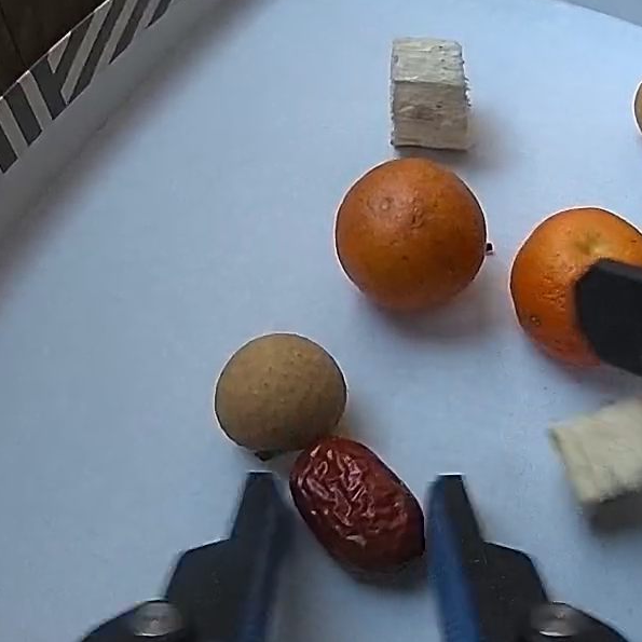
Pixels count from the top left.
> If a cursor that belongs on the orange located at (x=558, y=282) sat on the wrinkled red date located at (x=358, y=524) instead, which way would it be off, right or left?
Left.
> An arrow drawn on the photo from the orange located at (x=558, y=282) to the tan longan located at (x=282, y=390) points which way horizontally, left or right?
Left.
